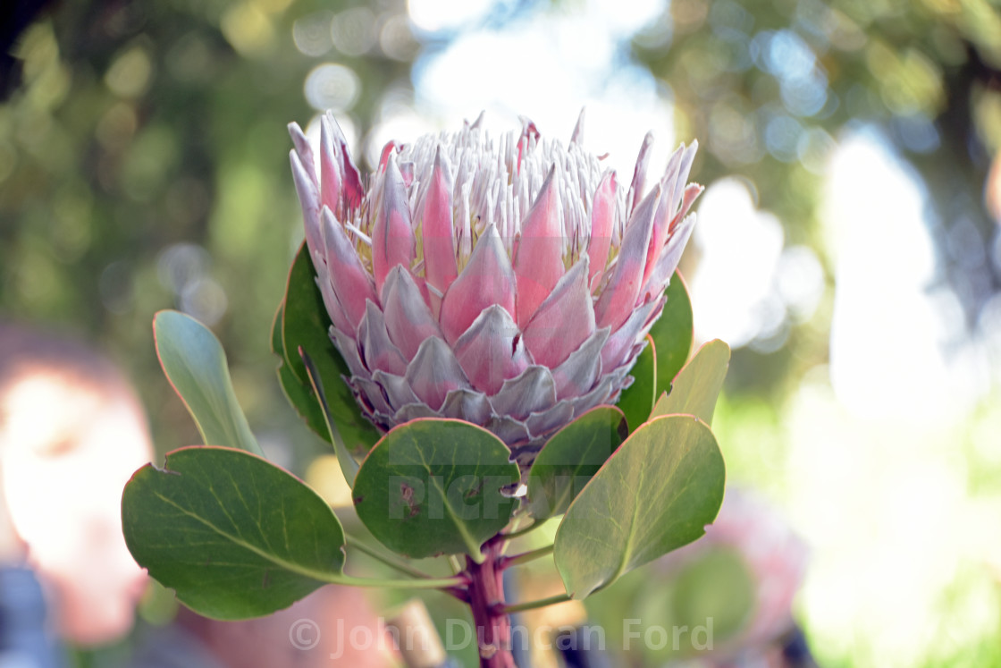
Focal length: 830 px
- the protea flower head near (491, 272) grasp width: 11.7 centimetres
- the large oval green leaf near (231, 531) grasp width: 5.5 centimetres
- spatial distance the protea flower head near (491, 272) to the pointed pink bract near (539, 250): 1.8 centimetres
